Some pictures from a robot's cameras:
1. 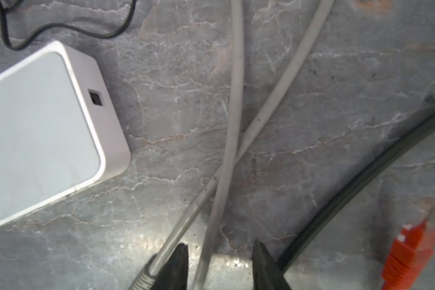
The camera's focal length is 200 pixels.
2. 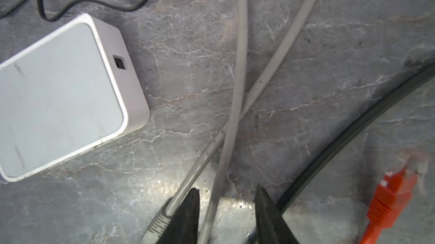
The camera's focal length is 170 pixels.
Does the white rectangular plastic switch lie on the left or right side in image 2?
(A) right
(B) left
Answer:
B
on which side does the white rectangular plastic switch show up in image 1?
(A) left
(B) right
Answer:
A
